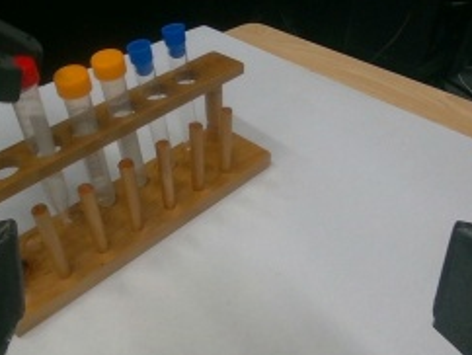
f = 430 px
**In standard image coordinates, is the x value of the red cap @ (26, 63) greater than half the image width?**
No

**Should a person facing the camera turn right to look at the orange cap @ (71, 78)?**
Yes

